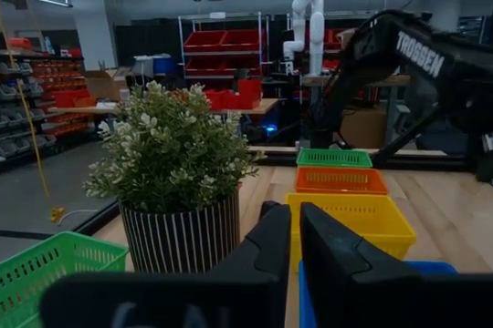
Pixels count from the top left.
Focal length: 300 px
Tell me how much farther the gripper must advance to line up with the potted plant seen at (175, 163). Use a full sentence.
Ignoring sideways offset, the potted plant seen at (175, 163) is ahead of the fingertips along the tool axis by 16.2 cm.
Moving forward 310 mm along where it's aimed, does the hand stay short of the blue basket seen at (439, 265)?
No.
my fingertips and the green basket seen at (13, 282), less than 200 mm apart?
No.
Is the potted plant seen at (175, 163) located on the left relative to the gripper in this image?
Yes.
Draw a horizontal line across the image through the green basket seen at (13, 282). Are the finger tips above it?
Yes.
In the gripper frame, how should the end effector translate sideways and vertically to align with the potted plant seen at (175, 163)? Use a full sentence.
The in-plane displacement from the gripper axis to the potted plant seen at (175, 163) amounts to 10.1 cm left and 3.5 cm down.
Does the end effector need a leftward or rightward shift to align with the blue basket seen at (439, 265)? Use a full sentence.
Horizontally, the blue basket seen at (439, 265) is offset from the gripper to the right.
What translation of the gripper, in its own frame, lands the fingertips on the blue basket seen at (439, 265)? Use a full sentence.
Using the gripper's own axes, the move from the fingertips to the blue basket seen at (439, 265) is 15.2 cm right, 13.3 cm down and 14.0 cm forward.
